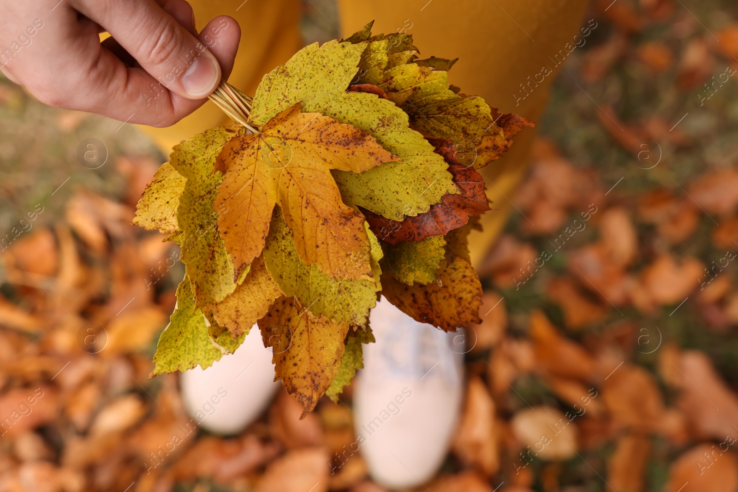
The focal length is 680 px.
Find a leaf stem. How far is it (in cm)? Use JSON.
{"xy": [233, 104], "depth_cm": 38.2}
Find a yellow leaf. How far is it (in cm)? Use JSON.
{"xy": [297, 189], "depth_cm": 35.6}
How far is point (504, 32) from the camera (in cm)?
50.8
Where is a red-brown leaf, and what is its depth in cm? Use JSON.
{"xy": [439, 211], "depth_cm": 36.5}
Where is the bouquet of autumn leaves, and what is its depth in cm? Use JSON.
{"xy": [325, 210], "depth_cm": 35.2}
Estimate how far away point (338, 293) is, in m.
0.364
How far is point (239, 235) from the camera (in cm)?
34.8
